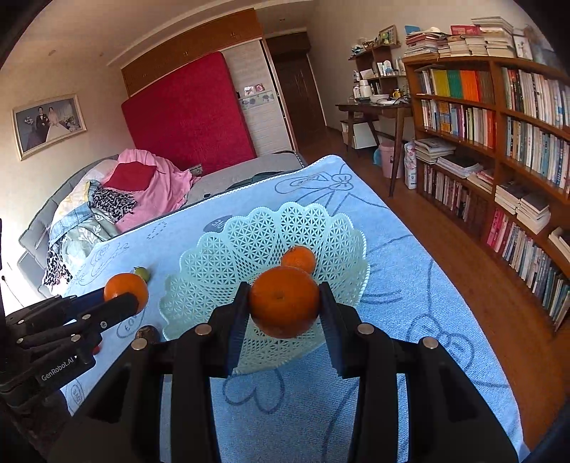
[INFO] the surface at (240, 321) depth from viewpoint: 9.1 cm
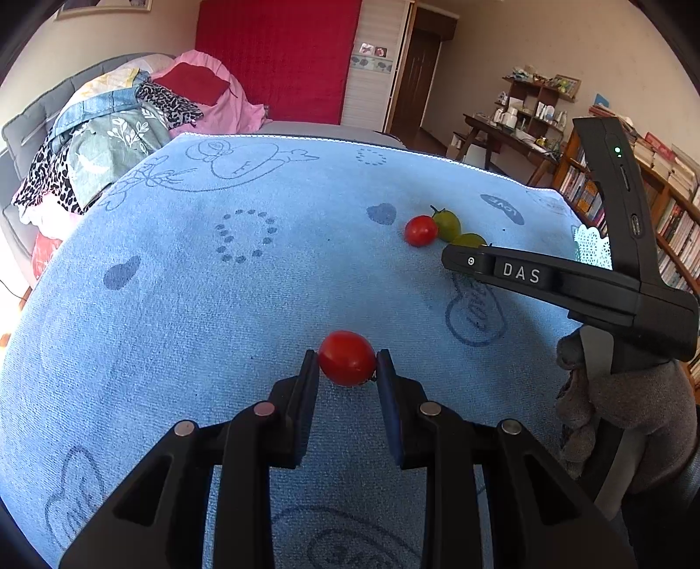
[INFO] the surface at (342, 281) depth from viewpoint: 18.2 cm
